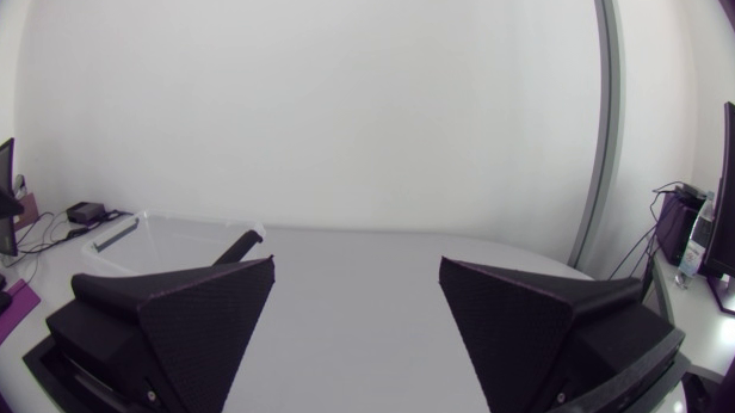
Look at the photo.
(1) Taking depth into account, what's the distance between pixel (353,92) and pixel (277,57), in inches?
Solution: 8.8
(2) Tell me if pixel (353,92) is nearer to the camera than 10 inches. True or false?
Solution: false
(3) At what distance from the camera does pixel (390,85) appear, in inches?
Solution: 24.6
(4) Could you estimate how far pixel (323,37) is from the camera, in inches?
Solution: 22.8
